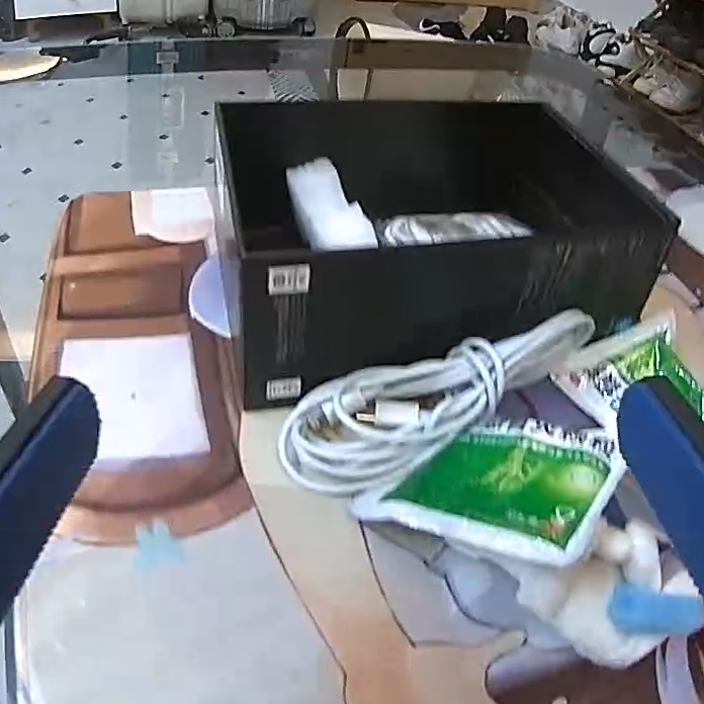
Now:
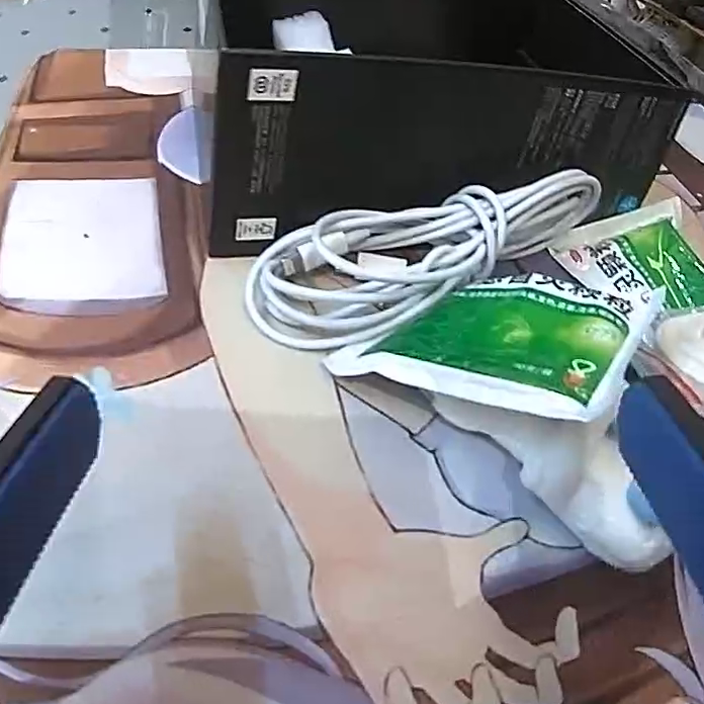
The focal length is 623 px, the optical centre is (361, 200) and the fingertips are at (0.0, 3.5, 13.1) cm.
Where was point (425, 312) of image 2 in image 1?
[434, 457]
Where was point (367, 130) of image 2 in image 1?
[376, 305]
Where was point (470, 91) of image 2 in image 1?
[466, 263]
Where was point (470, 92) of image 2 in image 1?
[466, 264]
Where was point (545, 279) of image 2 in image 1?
[538, 424]
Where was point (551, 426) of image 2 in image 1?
[537, 565]
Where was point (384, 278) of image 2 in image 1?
[399, 426]
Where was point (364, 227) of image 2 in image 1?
[379, 385]
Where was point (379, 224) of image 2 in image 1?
[392, 380]
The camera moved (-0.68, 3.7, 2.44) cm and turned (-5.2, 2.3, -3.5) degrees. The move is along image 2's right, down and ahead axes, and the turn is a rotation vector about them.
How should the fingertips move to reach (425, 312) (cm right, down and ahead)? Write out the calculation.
Match in image 1: (434, 457)
Lens distortion: too large to triangulate
Estimated depth ≈ 17.8 cm
Right of the camera = (x - centre x) * depth / focal length = (425 - 361) * 17.8 / 623 = 1.8 cm
Down from the camera = (y - centre y) * depth / focal length = (312 - 200) * 17.8 / 623 = 3.2 cm
Offset = (right, down, depth) - fingertips = (1.8, 3.2, 17.8) - (0.0, 3.5, 13.1) = (1.8, -0.3, 4.7) cm
Would closing now pinch that exact spot? no
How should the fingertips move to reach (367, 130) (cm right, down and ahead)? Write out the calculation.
Match in image 1: (376, 305)
Lens distortion: small
Without the rotation = (376, 305) rotated by (5.2, -2.3, 3.5) degrees = (346, 248)
Disparity in y = 248 - 130 = 118 px
Pixels from centre = 248 - 200 = 48 px
Depth = (focal length * move down - pixels from centre * move ahead) / disparity = (623 * 3.7 - 48 * 2.44) / 118 = (2305.1 - 117.12) / 118 = 2187.98 / 118 = 18.5 cm
Right of the camera = (x - centre x) * depth / focal length = (367 - 361) * 18.5 / 623 = 0.2 cm
Down from the camera = (y - centre y) * depth / focal length = (130 - 200) * 18.5 / 623 = -2.1 cm
Offset = (right, down, depth) - fingertips = (0.2, -2.1, 18.5) - (0.0, 3.5, 13.1) = (0.2, -5.6, 5.4) cm
Would closing now pinch that exact spot? no
